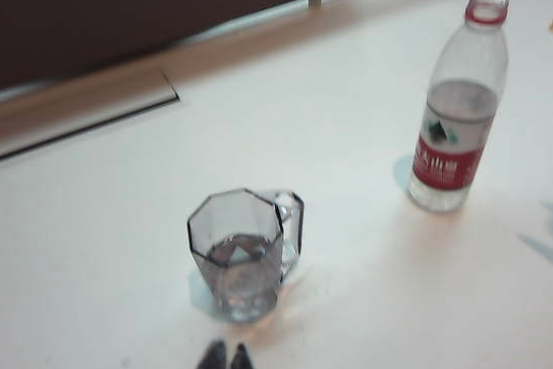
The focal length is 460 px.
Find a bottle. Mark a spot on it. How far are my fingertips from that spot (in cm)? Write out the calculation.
Where the fingertips would meet: at (229, 361), depth ≈ 9.5 cm
Bottle: at (467, 80), depth ≈ 39.9 cm
Ahead = object depth - fingertip depth = 39.9 - 9.5 = 30.4 cm
Right of the fingertips ≈ 17.6 cm
Down from the fingertips ≈ -12.0 cm
Distance = sqrt(ahead^2 + right^2 + down^2) = sqrt(30.4^2 + 17.6^2 + (-12.0)^2) = 37.1 cm
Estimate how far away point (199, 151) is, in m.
0.60
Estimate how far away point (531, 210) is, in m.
0.51
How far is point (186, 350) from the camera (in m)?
0.41
